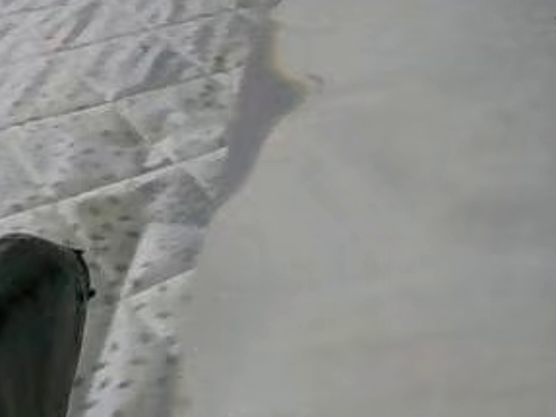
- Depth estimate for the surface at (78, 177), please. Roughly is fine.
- I'd say 56 cm.
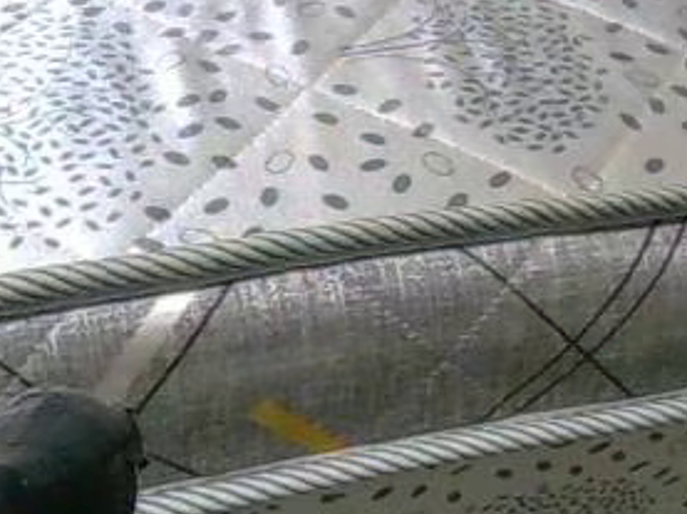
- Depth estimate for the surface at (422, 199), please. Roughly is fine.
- I'd say 32 cm.
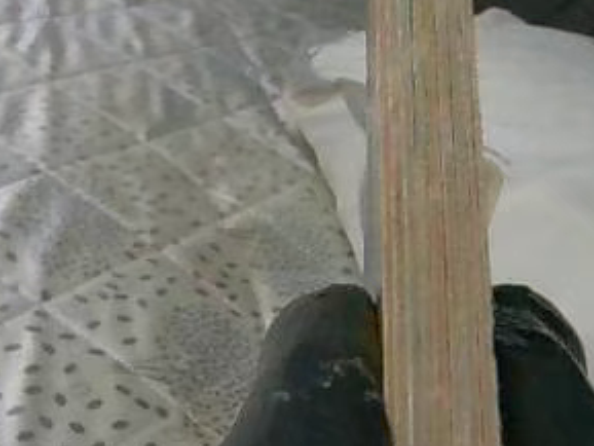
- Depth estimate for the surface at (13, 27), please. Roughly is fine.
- I'd say 74 cm.
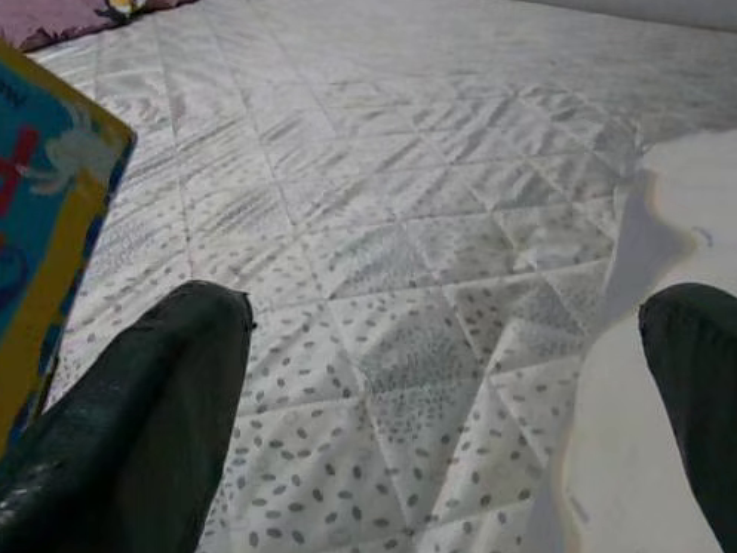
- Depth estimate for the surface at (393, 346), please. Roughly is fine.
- I'd say 46 cm.
